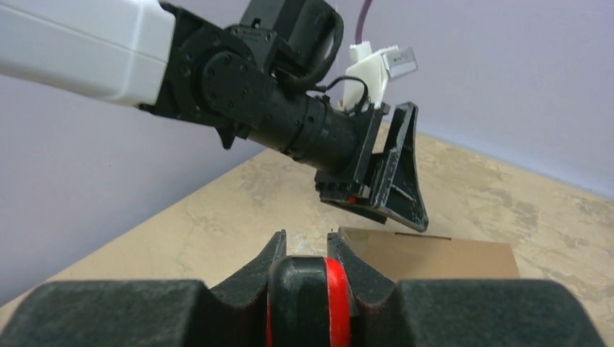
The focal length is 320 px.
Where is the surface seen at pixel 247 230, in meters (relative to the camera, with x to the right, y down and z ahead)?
(-0.094, 0.076, 0.458)

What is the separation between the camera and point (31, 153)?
1.238ft

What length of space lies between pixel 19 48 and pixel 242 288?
13.5 cm

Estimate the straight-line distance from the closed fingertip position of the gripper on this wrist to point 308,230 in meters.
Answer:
0.304

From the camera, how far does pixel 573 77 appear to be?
1.443 ft

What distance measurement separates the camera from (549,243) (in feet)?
1.305

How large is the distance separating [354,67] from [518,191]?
343 mm

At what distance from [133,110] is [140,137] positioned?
4.3cm

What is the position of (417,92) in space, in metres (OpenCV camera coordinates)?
(0.207, -0.170, 0.622)

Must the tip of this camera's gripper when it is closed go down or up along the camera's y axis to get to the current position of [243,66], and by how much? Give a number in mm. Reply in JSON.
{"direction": "up", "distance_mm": 94}

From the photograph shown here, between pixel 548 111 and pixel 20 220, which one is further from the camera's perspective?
pixel 548 111

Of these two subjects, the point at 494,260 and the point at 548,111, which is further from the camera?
the point at 548,111

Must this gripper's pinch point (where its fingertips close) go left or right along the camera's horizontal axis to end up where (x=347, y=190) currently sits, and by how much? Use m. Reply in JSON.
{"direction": "right", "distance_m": 0.032}

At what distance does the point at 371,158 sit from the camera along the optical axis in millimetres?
278

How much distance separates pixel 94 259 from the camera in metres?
0.439

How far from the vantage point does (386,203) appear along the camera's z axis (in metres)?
0.277

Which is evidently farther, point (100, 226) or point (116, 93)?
point (100, 226)

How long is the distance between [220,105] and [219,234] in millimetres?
306

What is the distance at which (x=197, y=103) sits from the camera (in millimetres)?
183

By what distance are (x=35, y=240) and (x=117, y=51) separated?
0.418 meters

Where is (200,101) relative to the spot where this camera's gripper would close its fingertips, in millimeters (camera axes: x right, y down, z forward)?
(-63, -71, 34)

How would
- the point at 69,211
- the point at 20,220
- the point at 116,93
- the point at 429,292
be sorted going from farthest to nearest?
the point at 69,211 > the point at 20,220 > the point at 116,93 > the point at 429,292

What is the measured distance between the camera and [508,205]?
454 millimetres

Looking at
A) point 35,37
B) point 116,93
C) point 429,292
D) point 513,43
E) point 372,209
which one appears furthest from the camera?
point 513,43

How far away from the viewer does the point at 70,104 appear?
15.17 inches

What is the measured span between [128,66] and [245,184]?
393mm

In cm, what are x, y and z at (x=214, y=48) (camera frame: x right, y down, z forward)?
(-5.6, -7.4, 17.9)
